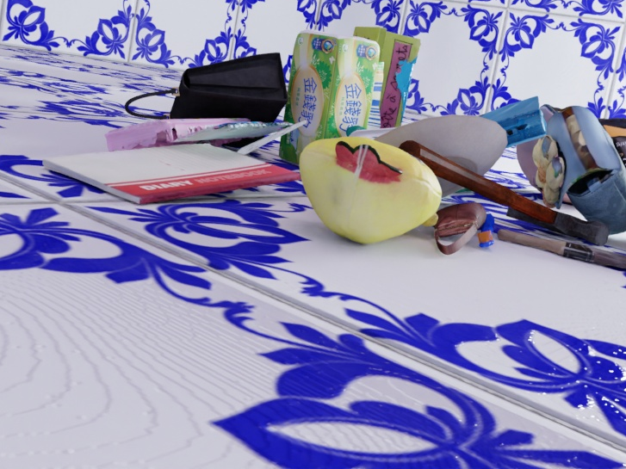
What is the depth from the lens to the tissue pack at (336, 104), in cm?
113.9
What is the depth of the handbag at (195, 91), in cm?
109.1
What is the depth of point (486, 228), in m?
0.856
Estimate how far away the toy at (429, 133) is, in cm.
107.1
